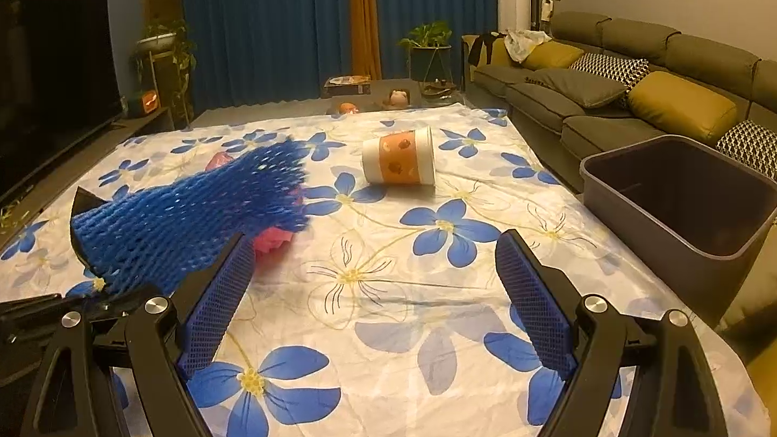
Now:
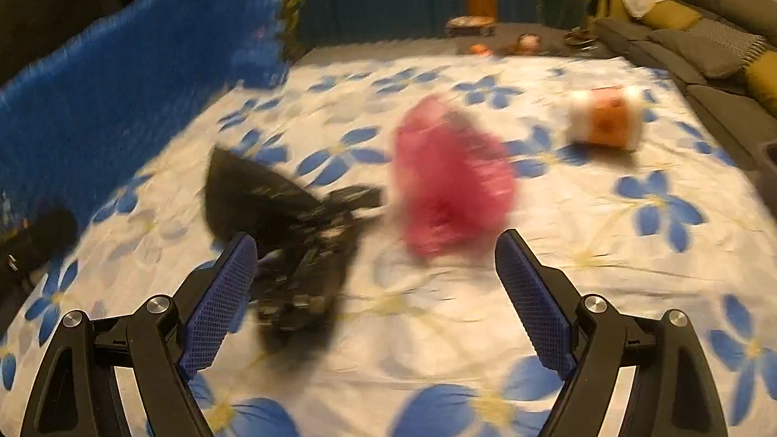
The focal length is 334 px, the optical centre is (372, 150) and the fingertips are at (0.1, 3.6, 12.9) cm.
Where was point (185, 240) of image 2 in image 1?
[67, 269]
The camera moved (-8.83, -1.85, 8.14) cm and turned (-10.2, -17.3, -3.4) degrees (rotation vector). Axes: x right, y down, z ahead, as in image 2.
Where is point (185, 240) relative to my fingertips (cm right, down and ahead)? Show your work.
Same point in image 1: (67, 269)
Lens distortion: too large to triangulate
Depth ~ 26.1 cm
Right of the camera ~ -17.0 cm
Down from the camera ~ 8.2 cm
Offset = (right, down, depth) - fingertips = (-17.0, 8.2, 26.1) - (0.1, 3.6, 12.9) = (-17.1, 4.6, 13.2) cm
If I closed now, would that point be between the fingertips? no
